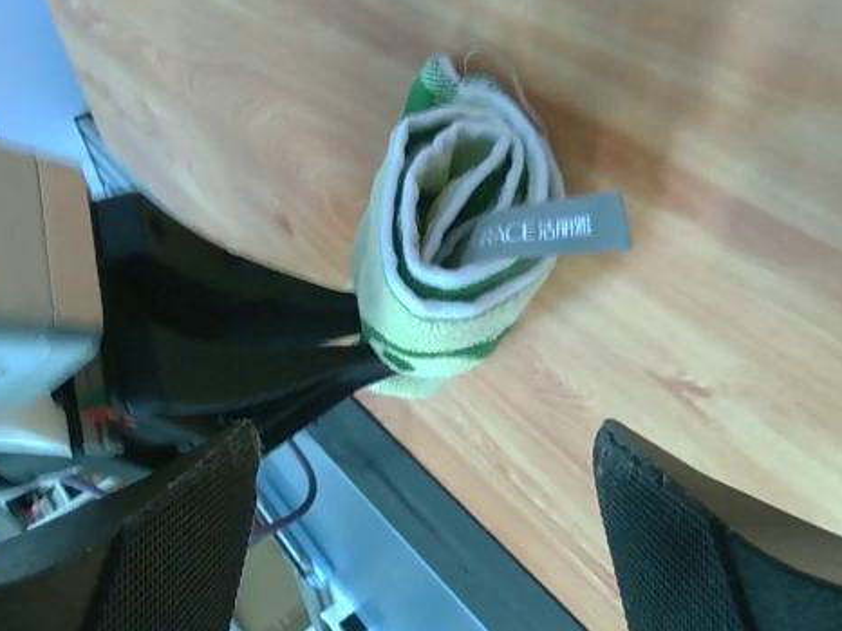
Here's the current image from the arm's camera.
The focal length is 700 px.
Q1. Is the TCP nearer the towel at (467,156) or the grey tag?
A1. Pretty sure it's the grey tag.

